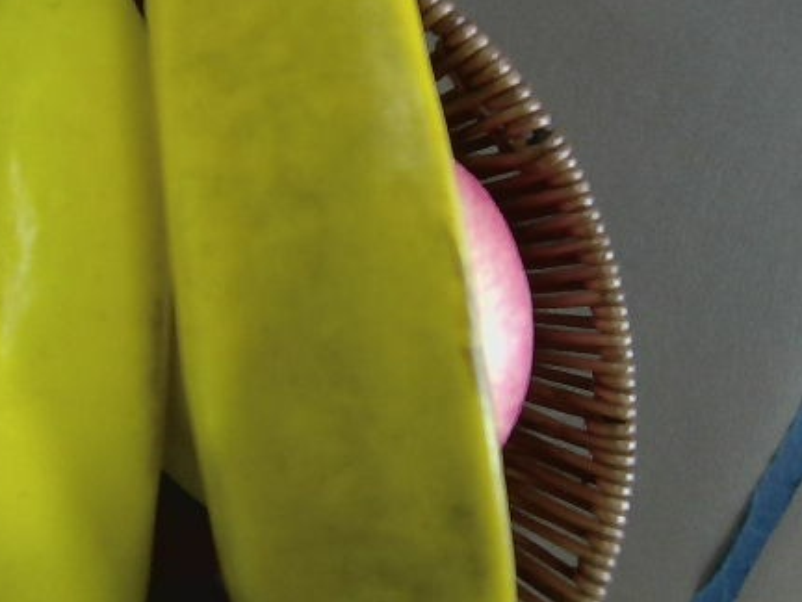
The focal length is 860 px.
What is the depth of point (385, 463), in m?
0.093
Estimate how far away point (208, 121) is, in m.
0.103
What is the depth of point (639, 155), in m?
0.218
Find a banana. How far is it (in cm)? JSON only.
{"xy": [346, 439], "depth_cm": 9.4}
